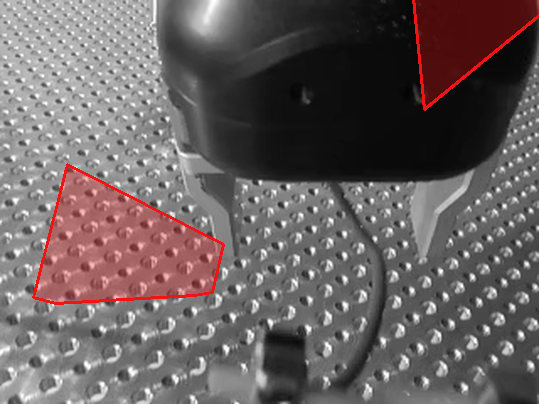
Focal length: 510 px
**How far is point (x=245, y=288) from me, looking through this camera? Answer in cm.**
Around 28.4 cm

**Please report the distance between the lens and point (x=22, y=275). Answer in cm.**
Around 27.5 cm

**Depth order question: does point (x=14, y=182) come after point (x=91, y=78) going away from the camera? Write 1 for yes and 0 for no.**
0

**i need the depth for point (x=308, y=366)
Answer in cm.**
Around 25.0 cm

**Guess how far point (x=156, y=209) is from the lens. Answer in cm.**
Around 32.4 cm

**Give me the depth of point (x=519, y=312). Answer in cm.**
Around 29.5 cm

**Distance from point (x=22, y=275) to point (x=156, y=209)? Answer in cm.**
Around 8.3 cm

